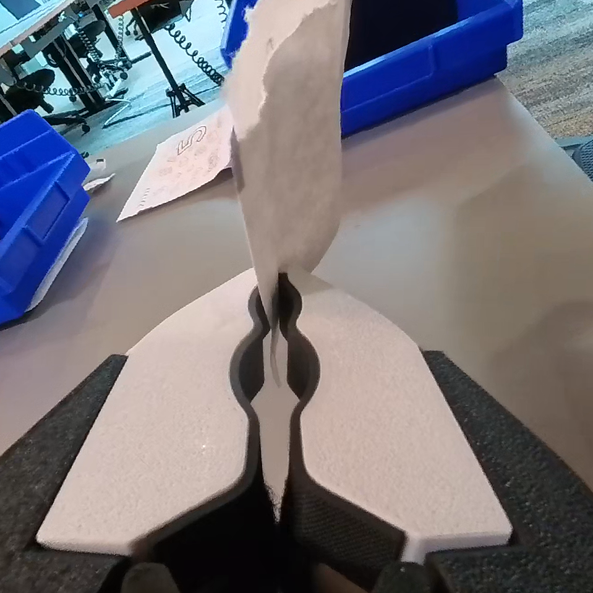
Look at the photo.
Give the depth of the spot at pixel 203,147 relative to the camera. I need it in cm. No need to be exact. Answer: I'd say 49 cm.
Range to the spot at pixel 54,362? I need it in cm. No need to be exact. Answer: About 35 cm from the camera.
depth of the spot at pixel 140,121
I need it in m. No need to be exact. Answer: 3.39 m.
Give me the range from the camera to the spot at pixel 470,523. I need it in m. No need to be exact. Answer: I'd say 0.07 m.
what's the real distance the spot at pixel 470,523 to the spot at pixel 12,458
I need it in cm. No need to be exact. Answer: About 7 cm apart.
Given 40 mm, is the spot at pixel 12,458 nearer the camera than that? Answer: No
